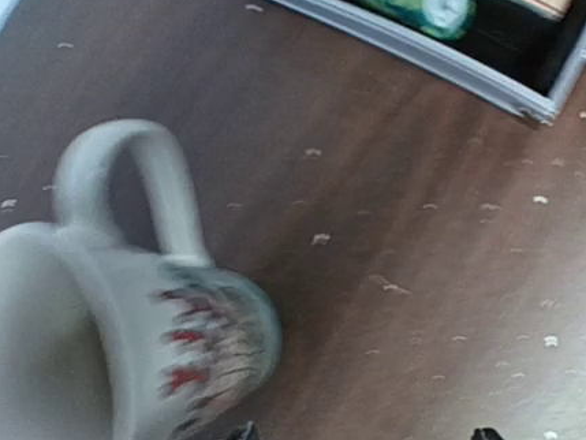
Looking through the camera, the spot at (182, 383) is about one hundred forty millimetres away.
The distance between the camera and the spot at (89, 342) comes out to two hundred four millimetres.
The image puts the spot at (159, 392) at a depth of one hundred twenty-six millimetres.
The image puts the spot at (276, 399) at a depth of two hundred forty-one millimetres.
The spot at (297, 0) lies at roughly two hundred fifty-two millimetres from the camera.
